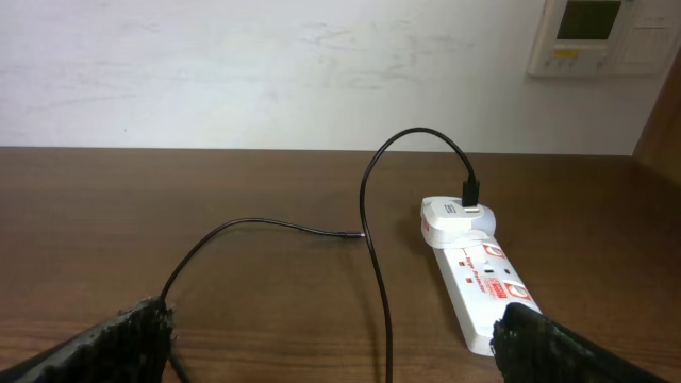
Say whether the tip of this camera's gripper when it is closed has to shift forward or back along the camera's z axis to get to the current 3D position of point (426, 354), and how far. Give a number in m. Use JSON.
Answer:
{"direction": "forward", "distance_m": 0.179}

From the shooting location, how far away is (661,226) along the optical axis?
44.2 centimetres

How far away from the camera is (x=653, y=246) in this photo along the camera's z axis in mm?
404

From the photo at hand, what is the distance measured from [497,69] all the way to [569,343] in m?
0.59

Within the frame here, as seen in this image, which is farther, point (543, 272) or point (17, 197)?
point (17, 197)

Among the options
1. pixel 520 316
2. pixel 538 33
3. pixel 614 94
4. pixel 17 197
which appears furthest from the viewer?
pixel 614 94

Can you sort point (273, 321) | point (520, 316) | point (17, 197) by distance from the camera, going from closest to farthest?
point (520, 316) → point (273, 321) → point (17, 197)

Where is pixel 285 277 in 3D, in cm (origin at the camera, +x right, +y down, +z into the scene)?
(-5.2, 8.6, 34.6)

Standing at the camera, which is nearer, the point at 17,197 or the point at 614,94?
the point at 17,197

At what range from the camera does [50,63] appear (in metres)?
0.55

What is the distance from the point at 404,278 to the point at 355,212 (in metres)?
0.13

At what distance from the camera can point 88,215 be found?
43.2 cm

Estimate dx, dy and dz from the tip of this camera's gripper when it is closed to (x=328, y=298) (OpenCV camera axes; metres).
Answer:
(-0.009, 0.066, 0.229)

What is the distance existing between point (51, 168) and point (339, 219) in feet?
1.56

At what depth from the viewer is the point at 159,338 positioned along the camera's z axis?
0.292 feet

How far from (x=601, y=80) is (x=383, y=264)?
1.696 feet

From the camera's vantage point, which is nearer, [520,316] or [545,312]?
[520,316]

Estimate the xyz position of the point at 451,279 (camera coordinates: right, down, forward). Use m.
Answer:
(0.106, 0.082, 0.320)

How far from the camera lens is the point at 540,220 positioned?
44.6 centimetres

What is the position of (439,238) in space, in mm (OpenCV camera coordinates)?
(102, 48, 344)

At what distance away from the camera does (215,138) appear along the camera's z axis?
61.3cm

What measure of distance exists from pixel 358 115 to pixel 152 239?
371 millimetres

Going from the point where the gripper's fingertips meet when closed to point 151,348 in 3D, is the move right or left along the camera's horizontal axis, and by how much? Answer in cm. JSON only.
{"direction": "left", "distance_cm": 4.6}

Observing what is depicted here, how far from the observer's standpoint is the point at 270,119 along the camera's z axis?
598mm

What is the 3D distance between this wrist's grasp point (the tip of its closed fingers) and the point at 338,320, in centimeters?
22.0

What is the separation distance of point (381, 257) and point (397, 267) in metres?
0.02

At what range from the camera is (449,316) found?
0.31 meters
